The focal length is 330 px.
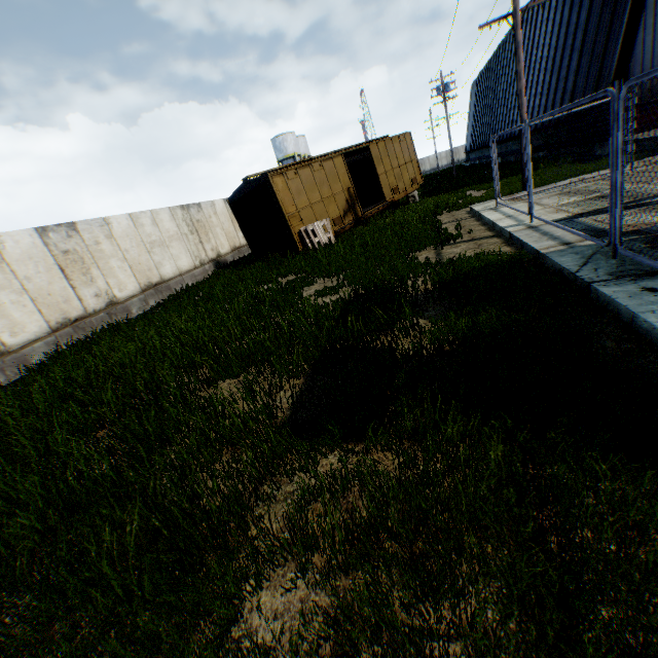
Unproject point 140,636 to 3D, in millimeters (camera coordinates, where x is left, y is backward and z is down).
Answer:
(1157, -2018, 1888)

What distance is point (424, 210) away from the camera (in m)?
15.6

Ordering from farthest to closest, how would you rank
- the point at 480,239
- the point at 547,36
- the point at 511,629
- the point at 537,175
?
the point at 547,36 > the point at 537,175 > the point at 480,239 > the point at 511,629

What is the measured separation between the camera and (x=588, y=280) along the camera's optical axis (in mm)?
4371

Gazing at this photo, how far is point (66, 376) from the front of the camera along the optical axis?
691 cm

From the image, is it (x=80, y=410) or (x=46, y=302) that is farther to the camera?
(x=46, y=302)

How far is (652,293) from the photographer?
3637 mm

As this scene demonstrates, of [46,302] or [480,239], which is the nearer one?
[480,239]

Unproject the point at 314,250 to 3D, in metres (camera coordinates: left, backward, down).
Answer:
(0.63, -14.00, -3.35)

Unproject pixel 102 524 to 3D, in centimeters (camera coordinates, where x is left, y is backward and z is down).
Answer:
(204, -296, 176)

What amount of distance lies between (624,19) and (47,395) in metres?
24.6

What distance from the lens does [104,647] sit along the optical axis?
2.10 meters

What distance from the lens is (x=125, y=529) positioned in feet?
9.20

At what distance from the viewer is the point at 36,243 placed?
9758 millimetres

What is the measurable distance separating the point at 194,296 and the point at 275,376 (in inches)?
376

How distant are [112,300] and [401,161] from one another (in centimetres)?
1745

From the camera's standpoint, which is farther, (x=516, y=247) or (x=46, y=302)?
(x=46, y=302)

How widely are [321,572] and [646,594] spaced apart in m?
1.63

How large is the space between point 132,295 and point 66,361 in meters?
4.72

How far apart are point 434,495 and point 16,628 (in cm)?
301

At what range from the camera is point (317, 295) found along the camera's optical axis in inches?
313

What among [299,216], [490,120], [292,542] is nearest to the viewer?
[292,542]

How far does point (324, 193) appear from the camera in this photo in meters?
15.2
